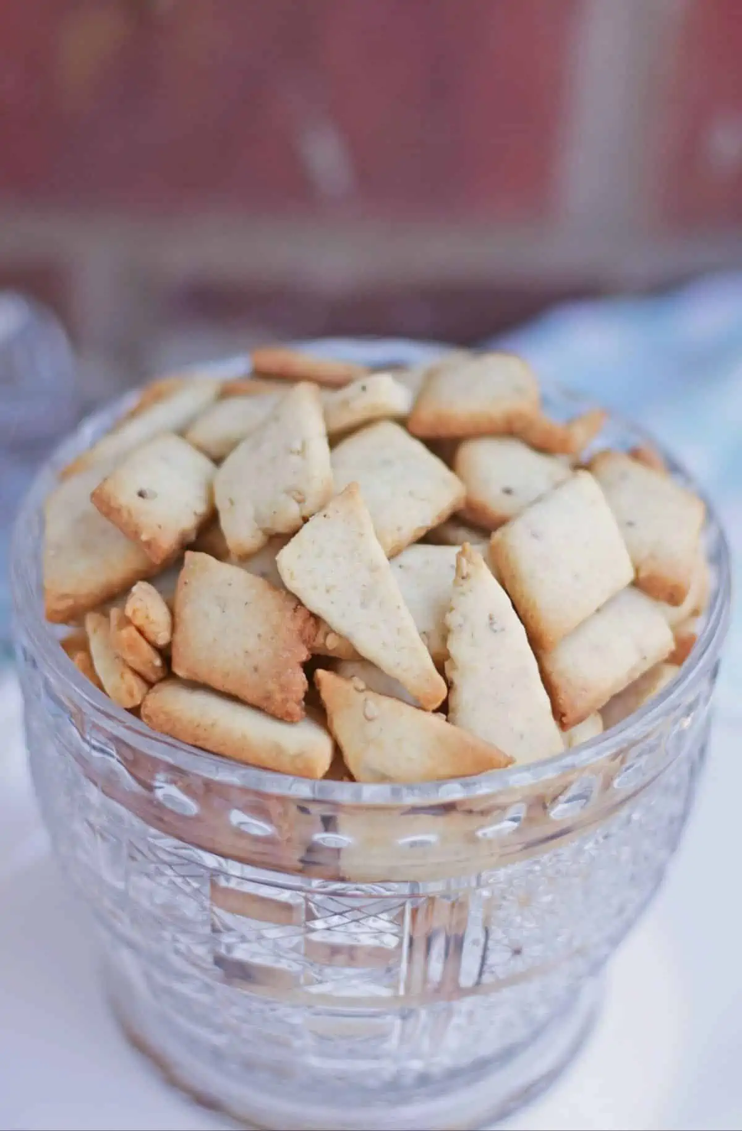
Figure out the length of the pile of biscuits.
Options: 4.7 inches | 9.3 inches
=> 4.7 inches
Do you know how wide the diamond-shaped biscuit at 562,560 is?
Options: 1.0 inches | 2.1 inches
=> 1.0 inches
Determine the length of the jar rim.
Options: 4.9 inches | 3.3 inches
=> 4.9 inches
